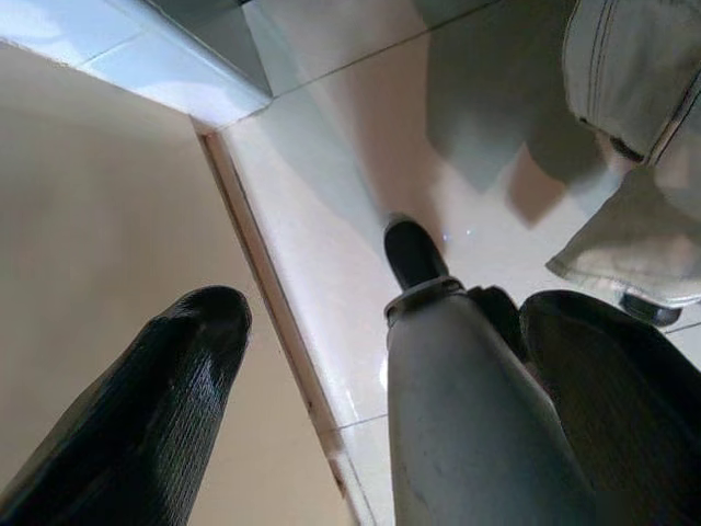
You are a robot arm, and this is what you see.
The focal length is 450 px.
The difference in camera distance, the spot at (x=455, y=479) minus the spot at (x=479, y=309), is -11.2 centimetres.
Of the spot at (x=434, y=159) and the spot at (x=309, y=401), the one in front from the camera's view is the spot at (x=434, y=159).
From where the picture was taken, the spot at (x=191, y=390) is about 7.1 centimetres away.
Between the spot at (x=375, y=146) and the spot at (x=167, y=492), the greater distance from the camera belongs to the spot at (x=375, y=146).
